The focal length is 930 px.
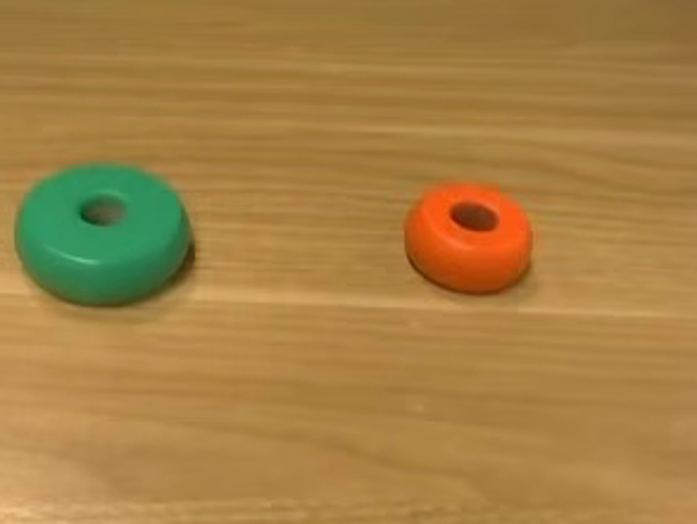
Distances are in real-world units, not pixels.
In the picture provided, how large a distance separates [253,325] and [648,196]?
7.17 inches

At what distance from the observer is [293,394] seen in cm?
28.2

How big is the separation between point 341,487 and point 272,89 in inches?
8.31

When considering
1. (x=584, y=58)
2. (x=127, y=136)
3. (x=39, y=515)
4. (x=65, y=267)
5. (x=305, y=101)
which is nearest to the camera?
(x=39, y=515)

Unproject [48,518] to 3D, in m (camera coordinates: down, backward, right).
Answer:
(0.067, -0.234, -0.078)

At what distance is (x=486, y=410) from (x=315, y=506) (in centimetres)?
6.6

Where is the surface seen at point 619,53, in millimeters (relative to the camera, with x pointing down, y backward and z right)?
(-103, -490, 132)

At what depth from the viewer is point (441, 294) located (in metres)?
0.329

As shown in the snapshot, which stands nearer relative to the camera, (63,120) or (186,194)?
(186,194)

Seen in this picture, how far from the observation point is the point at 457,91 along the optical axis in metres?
0.438

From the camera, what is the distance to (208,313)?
302 mm

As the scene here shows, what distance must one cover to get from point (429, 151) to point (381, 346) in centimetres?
11.9

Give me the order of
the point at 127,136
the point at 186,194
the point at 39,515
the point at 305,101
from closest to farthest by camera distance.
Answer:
the point at 39,515 → the point at 186,194 → the point at 127,136 → the point at 305,101

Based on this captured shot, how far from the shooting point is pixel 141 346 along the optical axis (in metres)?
0.286

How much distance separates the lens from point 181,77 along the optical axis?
1.355 ft

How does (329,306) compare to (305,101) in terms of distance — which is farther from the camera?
(305,101)

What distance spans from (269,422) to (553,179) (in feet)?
0.589

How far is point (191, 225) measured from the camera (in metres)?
0.336

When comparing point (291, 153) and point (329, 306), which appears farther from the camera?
point (291, 153)

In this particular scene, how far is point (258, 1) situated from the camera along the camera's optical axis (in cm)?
47.9

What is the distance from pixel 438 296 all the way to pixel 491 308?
0.058 feet

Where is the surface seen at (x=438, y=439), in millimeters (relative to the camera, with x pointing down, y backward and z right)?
(52, -278, 26)

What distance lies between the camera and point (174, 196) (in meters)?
0.313
